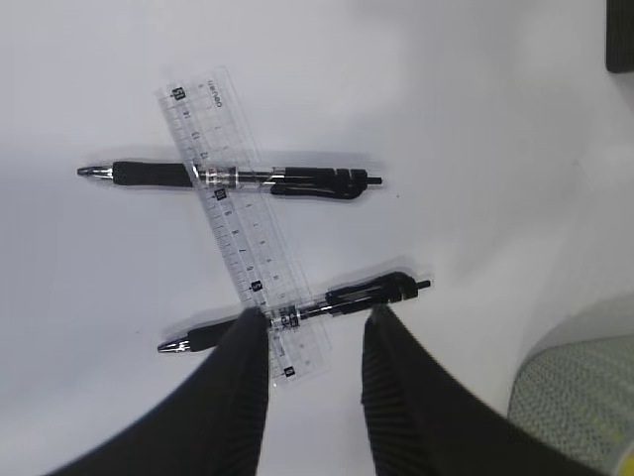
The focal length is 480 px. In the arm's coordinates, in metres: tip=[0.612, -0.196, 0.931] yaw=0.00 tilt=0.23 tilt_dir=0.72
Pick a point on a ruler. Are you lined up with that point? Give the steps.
Ruler: at (243, 223)
Where the gripper would land: (263, 199)
Offset right in the image ≈ -0.011 m
Offset up in the image ≈ -0.012 m
Image right, in the arm's axes = (cos(yaw), sin(yaw)) = (cos(0.00), sin(0.00)) = (1.000, 0.000)
Image up, in the arm's axes = (-sin(yaw), cos(yaw)) = (0.000, 1.000)
Move = offset right × image right + offset up × image up = -0.011 × (1.000, 0.000) + (-0.012) × (0.000, 1.000) = (-0.011, -0.012) m
Goal = tip + move = (0.612, -0.196) + (-0.011, -0.012) = (0.601, -0.208) m
Distance to move = √((-0.011)² + (-0.012)²) = 0.016 m
Lined up (within 0.02 m)? 0.016 < 0.02, so yes
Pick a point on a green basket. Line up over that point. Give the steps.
Green basket: at (580, 398)
Where the gripper would land: (263, 199)
Offset right in the image ≈ 0.144 m
Offset up in the image ≈ -0.088 m
Image right, in the arm's axes = (cos(yaw), sin(yaw)) = (cos(0.00), sin(0.00)) = (1.000, 0.000)
Image up, in the arm's axes = (-sin(yaw), cos(yaw)) = (0.000, 1.000)
Move = offset right × image right + offset up × image up = 0.144 × (1.000, 0.000) + (-0.088) × (0.000, 1.000) = (0.144, -0.088) m
Goal = tip + move = (0.612, -0.196) + (0.144, -0.088) = (0.756, -0.284) m
Distance to move = √(0.144² + (-0.088)²) = 0.169 m
Lined up to begin with (within 0.02 m)? 0.169 ≥ 0.02, so no
